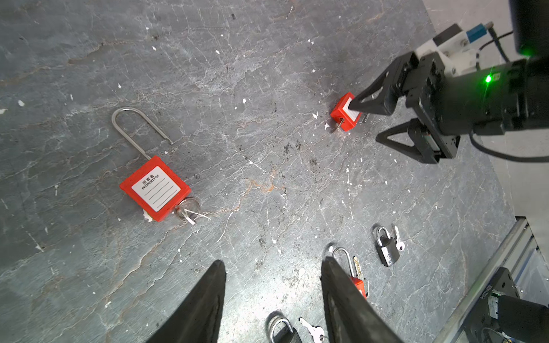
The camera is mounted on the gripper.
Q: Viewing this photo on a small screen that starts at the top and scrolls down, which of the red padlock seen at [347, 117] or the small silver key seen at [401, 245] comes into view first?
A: The red padlock.
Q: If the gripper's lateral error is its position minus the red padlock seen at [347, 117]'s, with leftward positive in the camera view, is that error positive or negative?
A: Positive.
